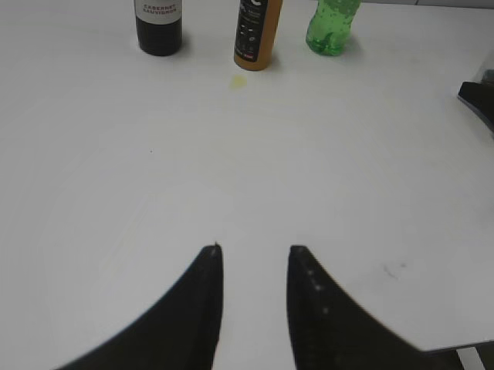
Robot self-check: advance 70 centimetres in gripper direction; still short of the bottle at [158, 17]? Answer yes or no.
No
Gripper frame: the bottle at [158, 17]'s up/down offset from the tool axis? Measure in cm. Roughly is fine.
9 up
Left or right: where is the bottle at [158, 17] relative to the jaws?
left
